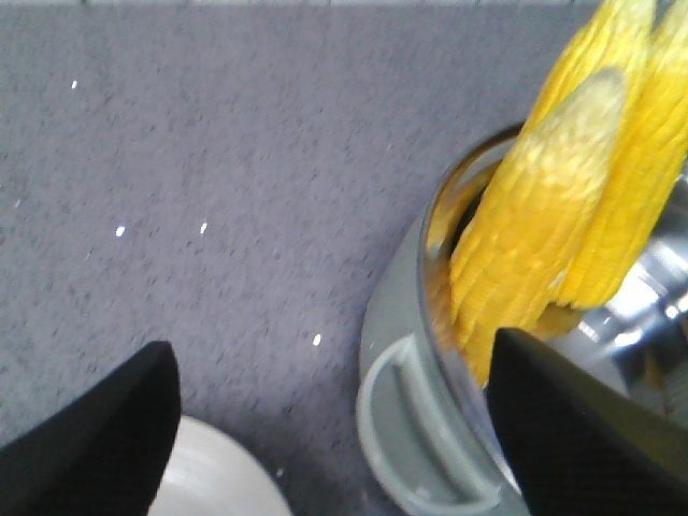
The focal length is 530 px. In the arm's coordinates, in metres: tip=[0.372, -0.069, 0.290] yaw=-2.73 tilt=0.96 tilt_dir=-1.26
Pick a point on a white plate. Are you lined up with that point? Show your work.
White plate: pixel (213, 477)
Where the gripper would land if lowered vertically: (270, 493)
Error right in the image ≈ -0.030 m
Error up in the image ≈ 0.009 m
Image right, in the arm's axes = (cos(yaw), sin(yaw)) = (cos(-2.73), sin(-2.73)) = (-0.916, -0.400)
Image up, in the arm's axes = (-sin(yaw), cos(yaw)) = (0.400, -0.916)
Move = error right × image right + error up × image up = -0.030 × (-0.916, -0.400) + 0.009 × (0.400, -0.916) = (0.031, 0.004) m
New position = tip + move = (0.372, -0.069) + (0.031, 0.004) = (0.403, -0.065) m
Length of the move = √(0.031² + 0.004²) = 0.031 m
Lined up (within 0.02 m)? 0.031 ≥ 0.02, so no
